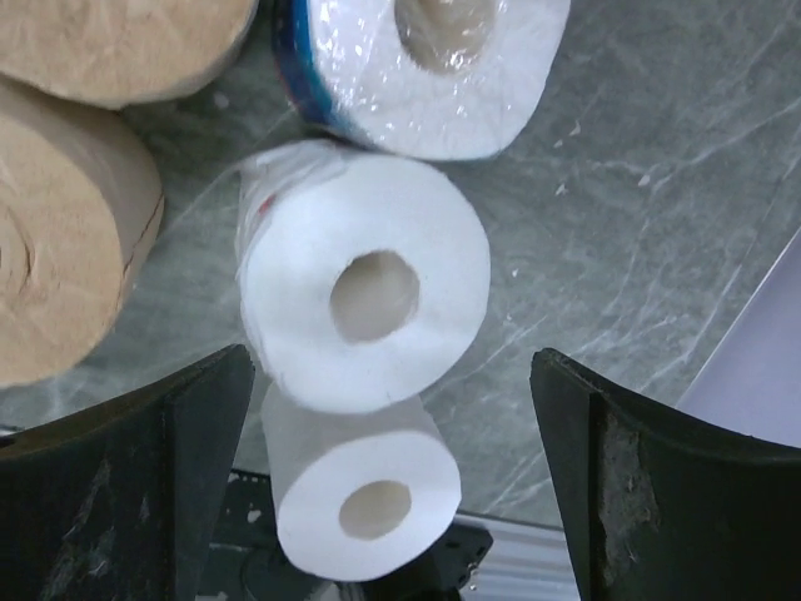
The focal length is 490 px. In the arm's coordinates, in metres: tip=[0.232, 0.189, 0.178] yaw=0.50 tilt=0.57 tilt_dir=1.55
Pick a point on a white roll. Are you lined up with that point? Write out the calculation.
White roll: pixel (346, 520)
Going straight down, the gripper lands at: (350, 271)
Offset right in the picture: about -0.007 m
Offset up in the picture: about -0.155 m
Picture right, in the arm's axes = (cos(yaw), sin(yaw)) = (cos(0.50), sin(0.50)) = (0.878, 0.479)
Picture up, in the arm's axes = (-sin(yaw), cos(yaw)) = (-0.479, 0.878)
Move = offset right * picture right + offset up * picture up = -0.007 * (0.878, 0.479) + (-0.155) * (-0.479, 0.878) = (0.068, -0.139) m
New position = tip + move = (0.232, 0.189) + (0.068, -0.139) = (0.300, 0.050) m
Distance to move = sqrt(0.068^2 + (-0.139)^2) = 0.155 m
Lined up (within 0.02 m)? 0.155 >= 0.02, so no
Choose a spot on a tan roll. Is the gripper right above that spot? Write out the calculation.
Tan roll: pixel (81, 203)
Going straight down, the gripper lands at: (350, 271)
Offset right in the picture: about -0.092 m
Offset up in the picture: about 0.039 m
Picture right, in the arm's axes = (cos(yaw), sin(yaw)) = (cos(0.50), sin(0.50)) = (0.878, 0.479)
Picture up, in the arm's axes = (-sin(yaw), cos(yaw)) = (-0.479, 0.878)
Move = offset right * picture right + offset up * picture up = -0.092 * (0.878, 0.479) + 0.039 * (-0.479, 0.878) = (-0.099, -0.010) m
New position = tip + move = (0.232, 0.189) + (-0.099, -0.010) = (0.133, 0.179) m
Distance to move = sqrt((-0.099)^2 + (-0.010)^2) = 0.100 m
Lined up (within 0.02 m)? 0.100 >= 0.02, so no
